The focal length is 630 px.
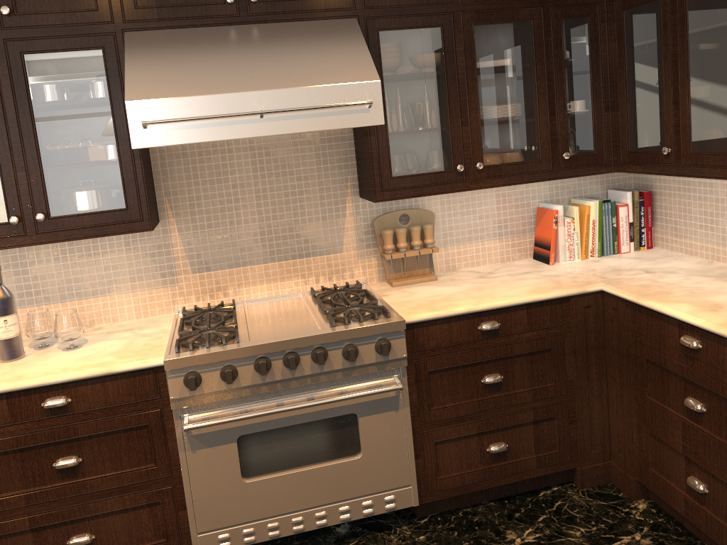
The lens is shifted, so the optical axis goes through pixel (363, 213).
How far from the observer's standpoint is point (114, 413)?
7.51ft

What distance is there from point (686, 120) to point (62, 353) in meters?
2.65

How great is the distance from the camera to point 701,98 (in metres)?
2.43

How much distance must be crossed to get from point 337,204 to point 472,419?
3.75 feet

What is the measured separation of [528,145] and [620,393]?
45.3 inches

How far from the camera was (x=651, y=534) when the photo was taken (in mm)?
2431

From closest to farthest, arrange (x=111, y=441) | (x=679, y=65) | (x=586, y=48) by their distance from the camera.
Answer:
(x=111, y=441)
(x=679, y=65)
(x=586, y=48)

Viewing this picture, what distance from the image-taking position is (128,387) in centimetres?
229

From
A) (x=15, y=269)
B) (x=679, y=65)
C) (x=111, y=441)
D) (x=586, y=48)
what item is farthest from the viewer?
(x=586, y=48)

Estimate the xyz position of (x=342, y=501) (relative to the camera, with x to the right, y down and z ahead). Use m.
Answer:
(-0.08, 1.16, 2.52)

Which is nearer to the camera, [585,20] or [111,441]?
[111,441]

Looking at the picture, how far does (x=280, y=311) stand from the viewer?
2.75 m

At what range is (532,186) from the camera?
3234 mm

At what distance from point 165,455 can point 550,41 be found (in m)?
2.37

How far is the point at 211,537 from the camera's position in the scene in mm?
2405

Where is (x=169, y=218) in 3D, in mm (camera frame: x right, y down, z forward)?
(-880, 22, 2842)

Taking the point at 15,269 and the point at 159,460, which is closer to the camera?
the point at 159,460

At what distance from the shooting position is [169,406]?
2.33m

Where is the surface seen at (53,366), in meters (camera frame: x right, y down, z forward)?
(-1.15, 0.57, 2.32)

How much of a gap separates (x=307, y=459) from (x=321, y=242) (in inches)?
39.0

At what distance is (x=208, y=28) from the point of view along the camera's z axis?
2.50 meters

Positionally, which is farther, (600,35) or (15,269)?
(600,35)

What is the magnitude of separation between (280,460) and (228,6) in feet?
5.95
